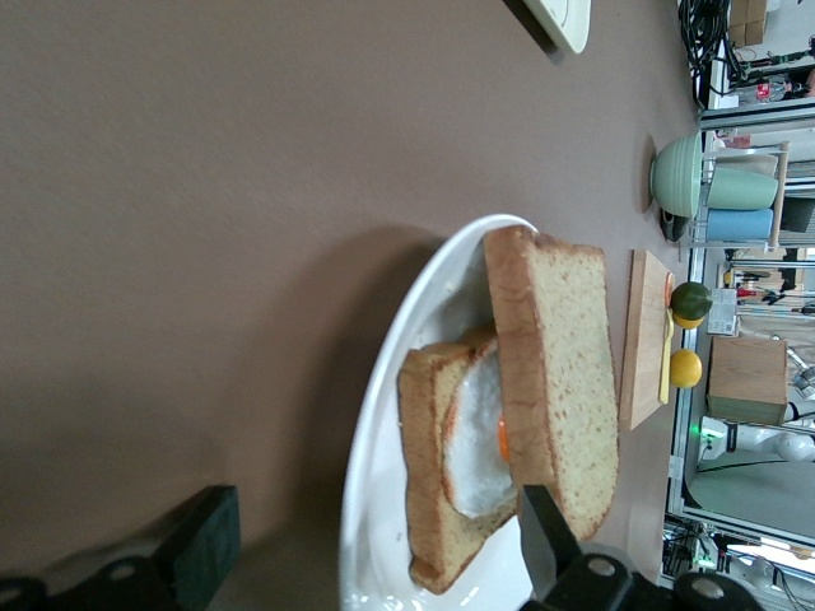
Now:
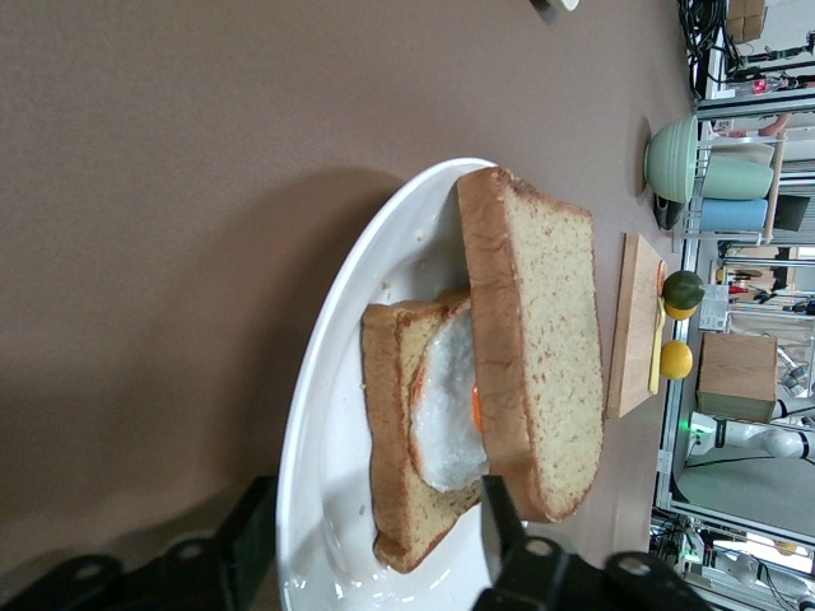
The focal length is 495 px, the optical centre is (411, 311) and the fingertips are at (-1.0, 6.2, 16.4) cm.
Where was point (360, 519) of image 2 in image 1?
[397, 544]
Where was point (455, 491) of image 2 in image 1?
[482, 517]
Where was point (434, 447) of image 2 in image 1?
[465, 478]
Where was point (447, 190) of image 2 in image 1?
[474, 245]
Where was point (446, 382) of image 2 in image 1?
[474, 418]
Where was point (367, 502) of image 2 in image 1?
[403, 529]
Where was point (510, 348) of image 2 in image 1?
[534, 390]
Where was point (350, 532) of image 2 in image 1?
[389, 556]
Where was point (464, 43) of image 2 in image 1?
[482, 98]
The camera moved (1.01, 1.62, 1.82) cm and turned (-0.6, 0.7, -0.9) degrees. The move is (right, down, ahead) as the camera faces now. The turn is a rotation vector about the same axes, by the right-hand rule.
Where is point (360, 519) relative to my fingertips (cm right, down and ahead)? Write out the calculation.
Same point in image 1: (397, 544)
Lens distortion: small
Without the rotation = (397, 544) rotated by (0.6, -0.7, 0.9) degrees = (387, 538)
Parallax in x = 387 - 360 = 27 px
Pixels from centre = 387 - 411 = -24 px
Depth = (focal length * move right - pixels from centre * move ahead) / parallax = (495 * 1.01 - (-24) * 1.82) / 27 = (499.95 - (-43.68)) / 27 = 543.63 / 27 = 20.1 cm
Right of the camera = (x - centre x) * depth / focal length = (360 - 411) * 20.1 / 495 = -2.1 cm
Down from the camera = (y - centre y) * depth / focal length = (519 - 311) * 20.1 / 495 = 8.4 cm
From the fingertips = (right, down, depth) - fingertips = (-2.1, 8.4, 20.1) - (-1.0, 6.2, 16.4) = (-1.1, 2.2, 3.7) cm
Between the fingers? no
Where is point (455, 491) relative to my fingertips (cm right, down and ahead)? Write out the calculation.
Same point in image 1: (482, 517)
Lens distortion: small
Without the rotation = (482, 517) rotated by (0.6, -0.7, 0.9) degrees = (472, 512)
Parallax in y = 512 - 491 = 21 px
Pixels from centre = 512 - 311 = 201 px
Depth = (focal length * move down - pixels from centre * move ahead) / parallax = (495 * 1.62 - 201 * 1.82) / 21 = (801.9 - 365.82) / 21 = 436.08 / 21 = 20.8 cm
Right of the camera = (x - centre x) * depth / focal length = (455 - 411) * 20.8 / 495 = 1.8 cm
Down from the camera = (y - centre y) * depth / focal length = (491 - 311) * 20.8 / 495 = 7.6 cm
From the fingertips = (right, down, depth) - fingertips = (1.8, 7.6, 20.8) - (-1.0, 6.2, 16.4) = (2.8, 1.4, 4.4) cm
Between the fingers? no
